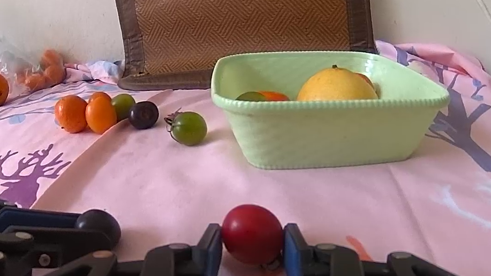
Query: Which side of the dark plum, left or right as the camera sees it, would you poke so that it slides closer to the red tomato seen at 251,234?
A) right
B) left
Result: B
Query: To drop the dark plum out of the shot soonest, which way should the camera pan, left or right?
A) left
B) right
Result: B
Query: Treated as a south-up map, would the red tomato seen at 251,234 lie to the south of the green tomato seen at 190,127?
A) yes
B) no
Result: B
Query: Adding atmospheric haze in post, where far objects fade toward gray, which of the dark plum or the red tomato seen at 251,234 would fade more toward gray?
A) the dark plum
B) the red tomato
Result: A
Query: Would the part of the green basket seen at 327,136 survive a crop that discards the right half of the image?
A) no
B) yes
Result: A
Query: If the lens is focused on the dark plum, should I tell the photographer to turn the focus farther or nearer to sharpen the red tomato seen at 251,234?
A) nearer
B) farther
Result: A
